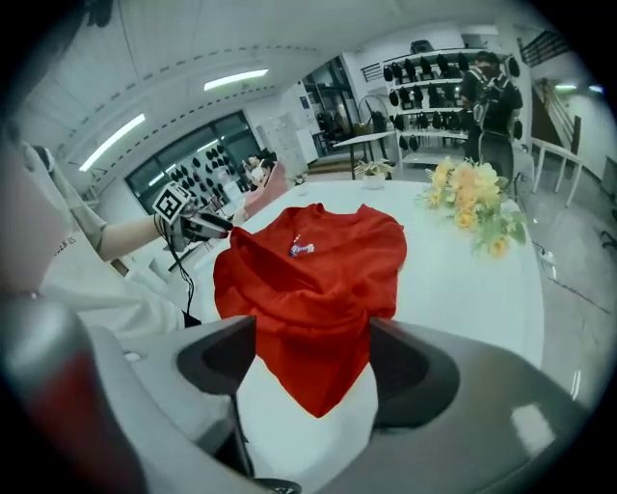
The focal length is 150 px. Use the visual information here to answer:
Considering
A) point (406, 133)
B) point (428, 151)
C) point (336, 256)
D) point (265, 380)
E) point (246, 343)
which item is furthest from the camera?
point (428, 151)

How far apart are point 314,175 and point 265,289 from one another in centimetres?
411.9

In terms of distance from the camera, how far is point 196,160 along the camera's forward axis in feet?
9.619

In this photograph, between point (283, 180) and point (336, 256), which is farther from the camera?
point (283, 180)

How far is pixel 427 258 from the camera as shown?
18.1 cm

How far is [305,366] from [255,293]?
129mm

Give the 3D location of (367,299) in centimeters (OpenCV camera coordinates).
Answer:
(7.3, 6.4, 16.5)

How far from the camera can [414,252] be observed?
0.199 m

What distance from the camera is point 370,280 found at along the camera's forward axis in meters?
0.181

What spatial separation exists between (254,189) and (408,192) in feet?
7.697

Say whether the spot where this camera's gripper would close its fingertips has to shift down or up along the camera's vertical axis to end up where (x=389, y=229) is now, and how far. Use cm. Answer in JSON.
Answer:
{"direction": "up", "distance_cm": 8.3}

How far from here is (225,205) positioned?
3669 millimetres

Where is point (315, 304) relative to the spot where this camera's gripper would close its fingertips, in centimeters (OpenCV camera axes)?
(1.7, 1.6, 6.1)

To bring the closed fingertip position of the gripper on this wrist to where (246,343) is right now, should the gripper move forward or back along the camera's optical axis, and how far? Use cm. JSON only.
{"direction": "back", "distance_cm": 3.2}

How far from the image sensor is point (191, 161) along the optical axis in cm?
286.4

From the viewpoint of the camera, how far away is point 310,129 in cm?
412.7

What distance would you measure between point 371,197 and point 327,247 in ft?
0.696

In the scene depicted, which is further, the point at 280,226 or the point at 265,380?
the point at 280,226

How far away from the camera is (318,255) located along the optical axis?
247 millimetres

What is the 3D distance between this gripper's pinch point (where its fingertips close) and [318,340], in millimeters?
68

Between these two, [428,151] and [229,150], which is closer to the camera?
[428,151]

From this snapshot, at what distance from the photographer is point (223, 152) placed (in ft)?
10.755

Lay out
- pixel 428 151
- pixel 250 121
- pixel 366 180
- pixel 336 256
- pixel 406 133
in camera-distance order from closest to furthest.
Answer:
pixel 336 256, pixel 366 180, pixel 406 133, pixel 428 151, pixel 250 121

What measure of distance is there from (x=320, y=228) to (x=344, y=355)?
0.777ft

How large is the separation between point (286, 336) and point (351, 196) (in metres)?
0.385

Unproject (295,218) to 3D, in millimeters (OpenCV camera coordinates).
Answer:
(-32, -75, 377)

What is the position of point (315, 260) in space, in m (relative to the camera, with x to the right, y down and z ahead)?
(0.013, 0.023, 0.241)
